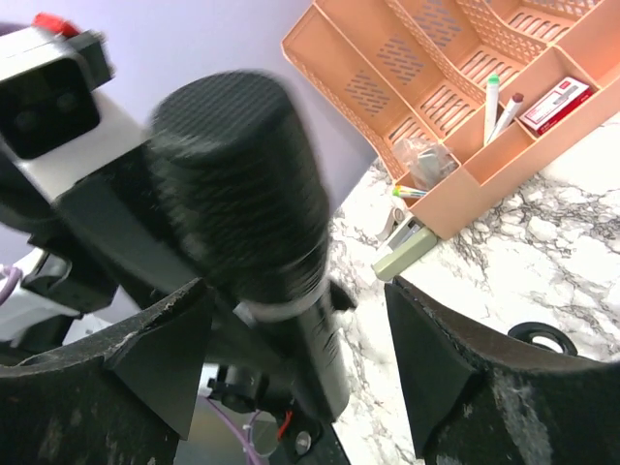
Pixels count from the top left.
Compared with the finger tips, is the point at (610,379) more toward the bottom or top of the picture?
bottom
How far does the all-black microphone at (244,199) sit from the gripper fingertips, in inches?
2.4 in
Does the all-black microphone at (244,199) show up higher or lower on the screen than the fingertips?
higher
